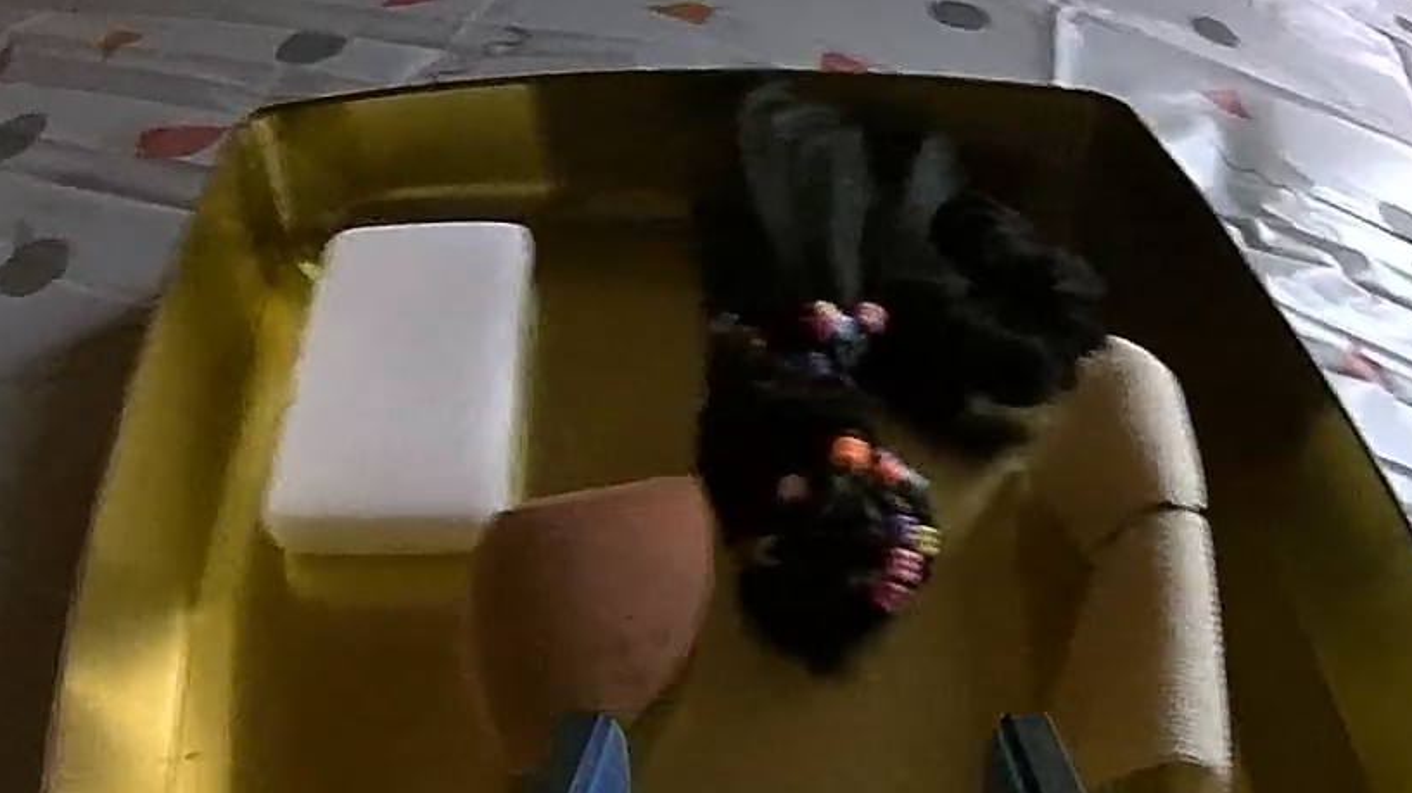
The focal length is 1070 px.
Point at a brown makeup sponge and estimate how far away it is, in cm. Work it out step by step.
Position in the image: (590, 591)
Opposite edges: (467, 647), (707, 603)
Size in the image = √((707 - 467)² + (647 - 603)²) = 244 px
True size ≈ 4.8 cm
Distance from the camera = focal length × true size / size in the image = 1070 × 4.8 / 244 = 21.0 cm
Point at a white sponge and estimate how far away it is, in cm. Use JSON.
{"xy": [398, 443], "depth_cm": 23.6}
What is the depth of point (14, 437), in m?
0.24
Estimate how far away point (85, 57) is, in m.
0.37
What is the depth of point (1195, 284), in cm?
29.1
